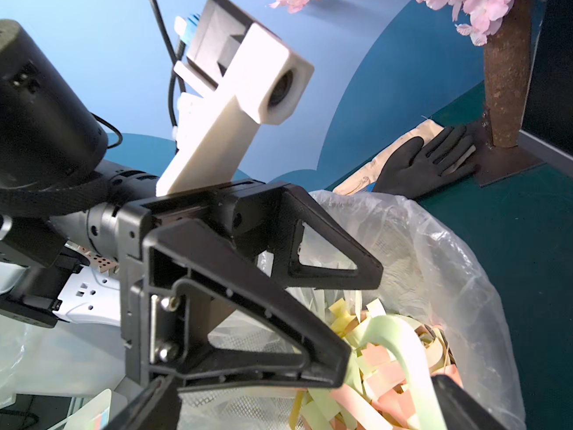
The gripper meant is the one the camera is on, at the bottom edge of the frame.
- L/R offset from the jaws to the long curved strip at x=411, y=369: 3.9 cm to the right
- gripper advance to level with the long curved strip at x=411, y=369: 0.7 cm
